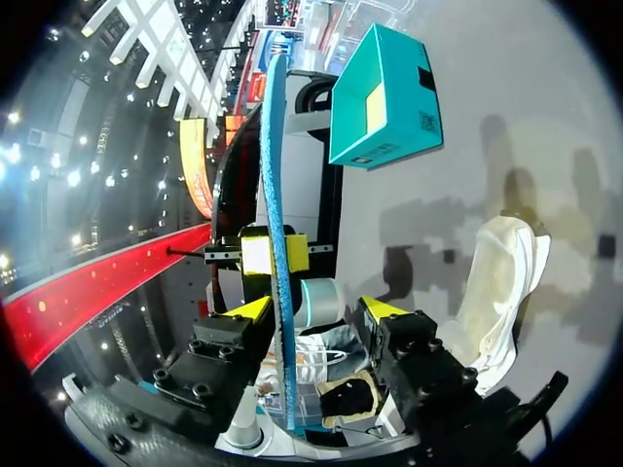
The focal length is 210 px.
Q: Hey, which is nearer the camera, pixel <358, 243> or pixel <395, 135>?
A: Pixel <395, 135>
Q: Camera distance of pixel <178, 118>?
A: 473.0 centimetres
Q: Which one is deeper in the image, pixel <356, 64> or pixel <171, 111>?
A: Pixel <171, 111>
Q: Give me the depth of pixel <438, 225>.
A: 36.1 centimetres
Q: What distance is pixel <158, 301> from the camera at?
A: 458.4 centimetres
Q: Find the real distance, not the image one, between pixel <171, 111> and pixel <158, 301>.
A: 573.7 centimetres
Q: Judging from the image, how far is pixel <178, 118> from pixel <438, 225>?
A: 707.6 centimetres
